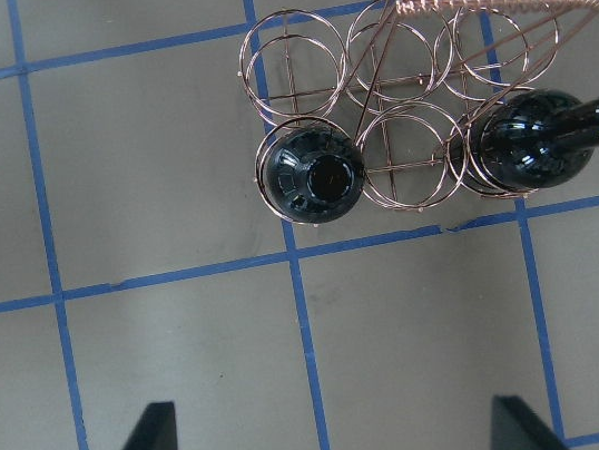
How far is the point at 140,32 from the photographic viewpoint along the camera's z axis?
0.528 metres

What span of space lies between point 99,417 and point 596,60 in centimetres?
62.7

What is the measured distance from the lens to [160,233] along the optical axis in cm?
52.9

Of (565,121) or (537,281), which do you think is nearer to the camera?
(565,121)

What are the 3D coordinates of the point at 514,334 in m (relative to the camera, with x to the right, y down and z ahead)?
(0.219, 0.112, 0.532)

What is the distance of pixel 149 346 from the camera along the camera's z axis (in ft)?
1.739

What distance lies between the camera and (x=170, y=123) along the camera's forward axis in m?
0.529

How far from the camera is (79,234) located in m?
0.529

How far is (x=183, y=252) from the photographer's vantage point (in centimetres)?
53.0

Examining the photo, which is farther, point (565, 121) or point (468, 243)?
point (468, 243)

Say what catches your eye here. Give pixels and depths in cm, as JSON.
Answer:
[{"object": "basket", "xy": [401, 98], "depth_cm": 53.3}]

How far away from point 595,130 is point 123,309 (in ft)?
1.454

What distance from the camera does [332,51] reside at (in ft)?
1.736

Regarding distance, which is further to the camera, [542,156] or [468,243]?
[468,243]

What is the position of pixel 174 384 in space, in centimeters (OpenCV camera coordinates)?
(-12.8, 16.4, 53.0)

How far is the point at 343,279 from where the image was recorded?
53.1 cm

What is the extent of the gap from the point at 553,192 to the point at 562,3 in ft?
1.181

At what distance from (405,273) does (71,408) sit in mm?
369
